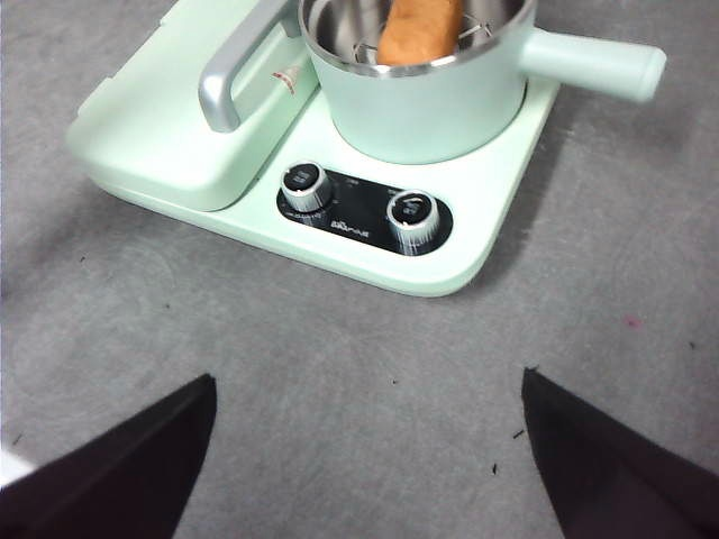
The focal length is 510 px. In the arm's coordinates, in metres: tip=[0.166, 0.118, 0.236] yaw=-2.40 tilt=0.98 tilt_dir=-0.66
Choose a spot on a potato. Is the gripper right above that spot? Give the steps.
Potato: pixel (419, 28)
Spot straight below the gripper: (458, 519)
Offset right in the image ≈ 0.014 m (measured parallel to the ground, though from here the point appears left of the landing spot)
Offset up in the image ≈ 0.265 m
Image right, in the arm's axes = (cos(yaw), sin(yaw)) = (cos(-2.40), sin(-2.40)) = (-0.737, -0.675)
Image up, in the arm's axes = (-sin(yaw), cos(yaw)) = (0.675, -0.737)
Move = offset right × image right + offset up × image up = 0.014 × (-0.737, -0.675) + 0.265 × (0.675, -0.737) = (0.169, -0.205) m
Target = tip + move = (0.166, 0.118) + (0.169, -0.205) = (0.335, -0.087) m
Length of the move = √(0.169² + (-0.205)²) = 0.266 m
Lined up (within 0.02 m)? 0.266 ≥ 0.02, so no
